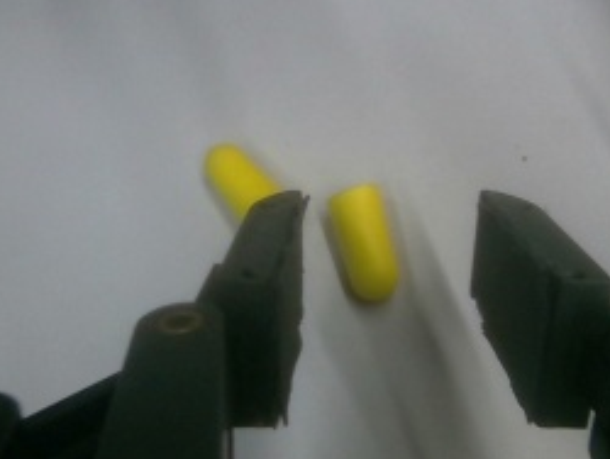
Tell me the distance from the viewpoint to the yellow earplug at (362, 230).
0.120 m
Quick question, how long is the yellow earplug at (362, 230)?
0.026 m
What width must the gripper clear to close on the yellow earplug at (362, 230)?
0.012 m
